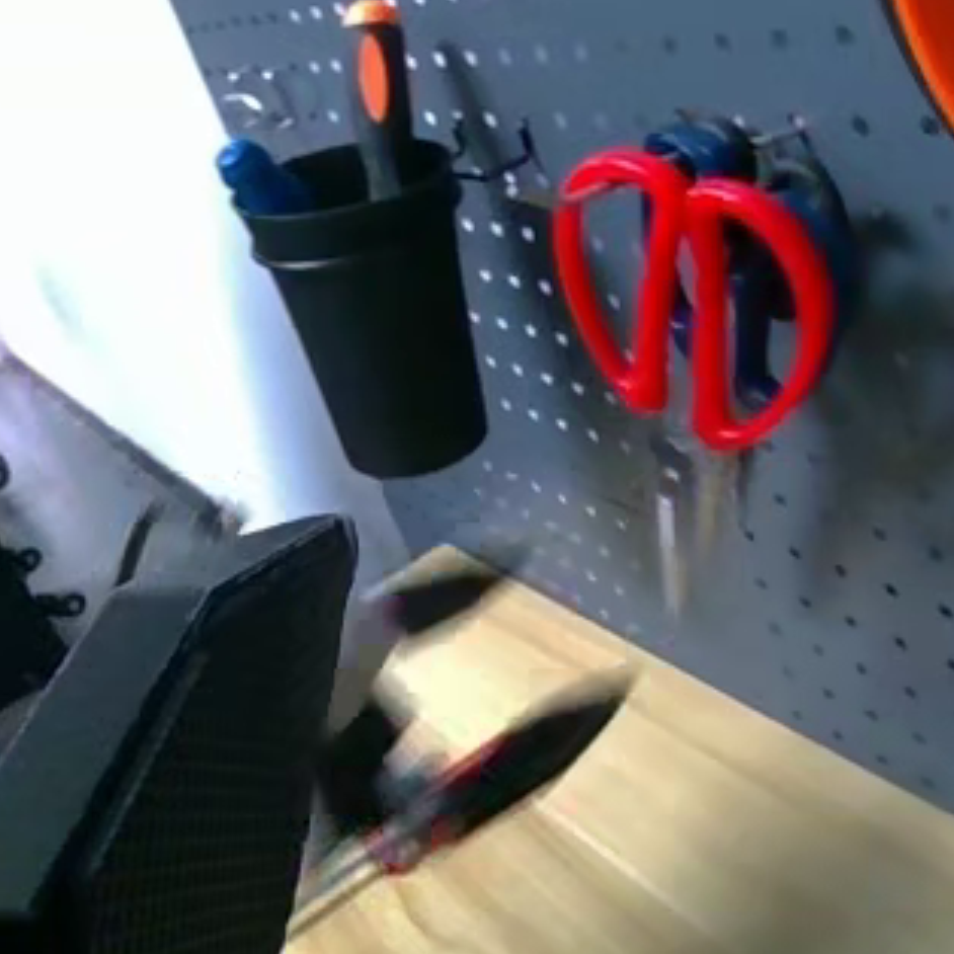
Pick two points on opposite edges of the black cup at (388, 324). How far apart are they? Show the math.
Physical span ~ 13.2 cm
Endpoints: (334, 150), (433, 469)
Span in pixels = sqrt((433 - 334)**2 + (469 - 150)**2) = 334 px
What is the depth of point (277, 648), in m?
0.083
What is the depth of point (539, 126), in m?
0.451
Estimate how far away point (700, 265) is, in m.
0.332
